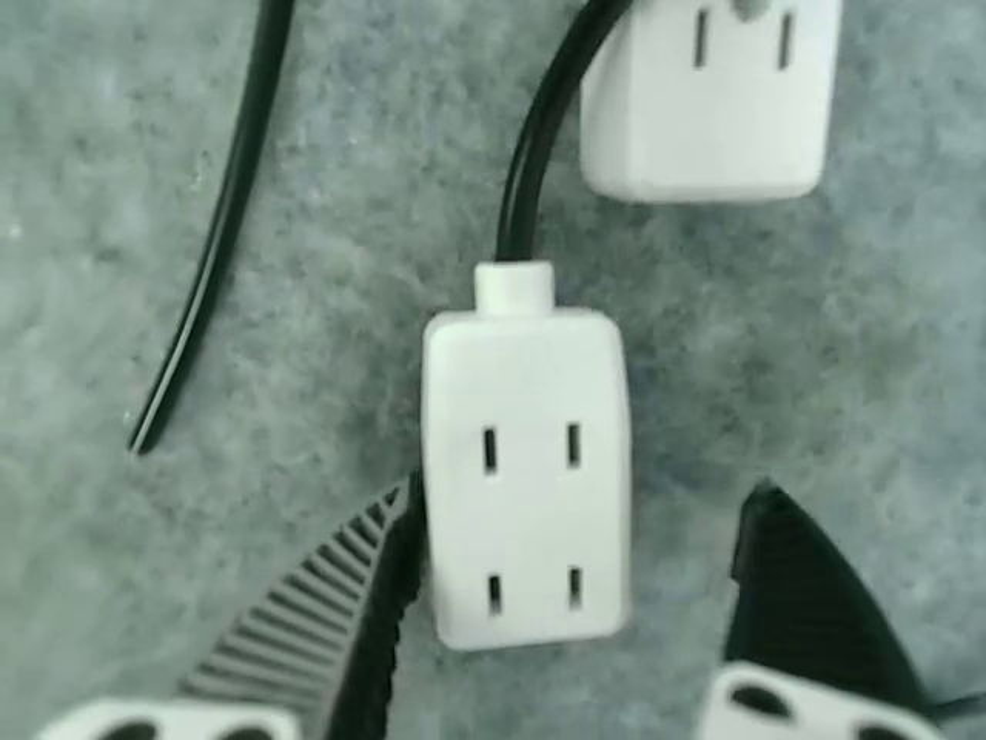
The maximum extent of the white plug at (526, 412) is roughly 0.055 m.
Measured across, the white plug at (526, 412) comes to 0.029 m.
